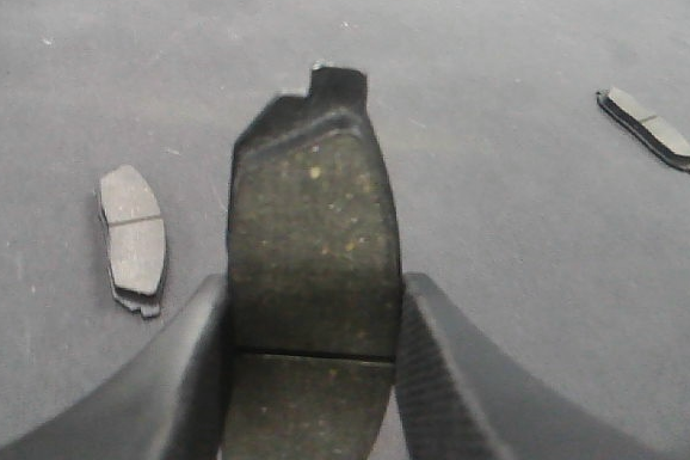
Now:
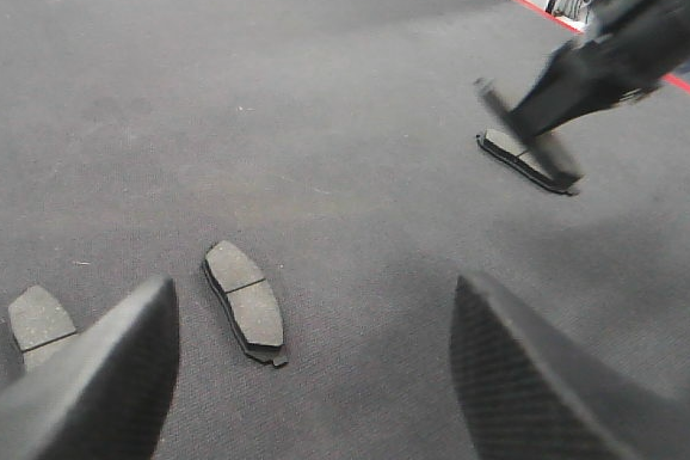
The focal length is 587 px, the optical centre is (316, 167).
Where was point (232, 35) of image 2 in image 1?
out of view
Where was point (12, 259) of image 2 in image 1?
[108, 136]
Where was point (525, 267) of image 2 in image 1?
[628, 240]
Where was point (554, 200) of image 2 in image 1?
[673, 176]
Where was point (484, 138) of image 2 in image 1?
[605, 96]
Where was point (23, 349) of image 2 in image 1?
[109, 223]
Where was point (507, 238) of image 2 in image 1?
[613, 207]
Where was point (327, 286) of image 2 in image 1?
[411, 220]
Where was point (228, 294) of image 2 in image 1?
hidden
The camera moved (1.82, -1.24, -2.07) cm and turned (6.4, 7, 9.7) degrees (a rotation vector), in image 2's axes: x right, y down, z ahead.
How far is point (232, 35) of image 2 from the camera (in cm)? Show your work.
Same point in image 1: out of view, so can't triangulate
Depth by eye ≈ 76.6 cm
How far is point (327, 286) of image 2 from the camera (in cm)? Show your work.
Same point in image 1: (411, 220)
Lens distortion: small
With the camera's turn undone = (411, 220) rotated by (-6.4, -7, -9.7) degrees = (353, 275)
Parallax in x = 353 - 327 = 26 px
Pixels from centre = 353 - 316 = 37 px
Depth = (focal length × move right - pixels from centre × move ahead) / parallax = (587 × 1.82 - 37 × (-2.07)) / 26 = (1068.34 - (-76.59)) / 26 = 1144.93 / 26 = 44.0 cm
